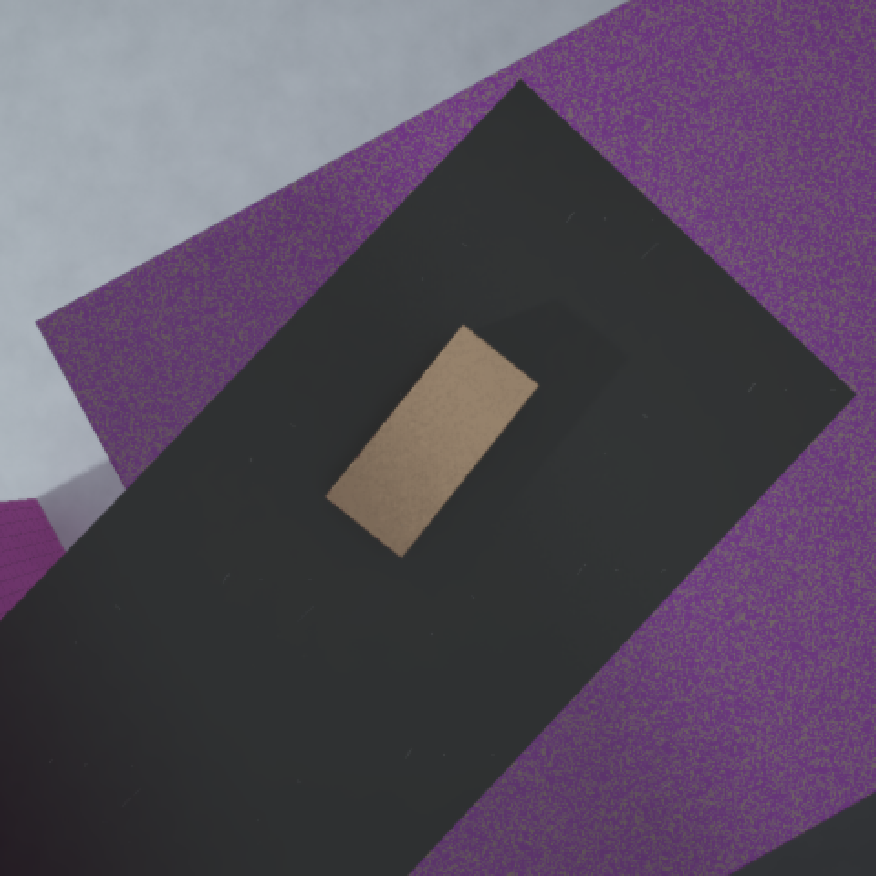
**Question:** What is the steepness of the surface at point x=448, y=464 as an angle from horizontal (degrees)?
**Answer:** 0

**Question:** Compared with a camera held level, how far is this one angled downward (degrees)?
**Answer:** 86

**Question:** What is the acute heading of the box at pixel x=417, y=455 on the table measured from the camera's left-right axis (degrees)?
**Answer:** 51

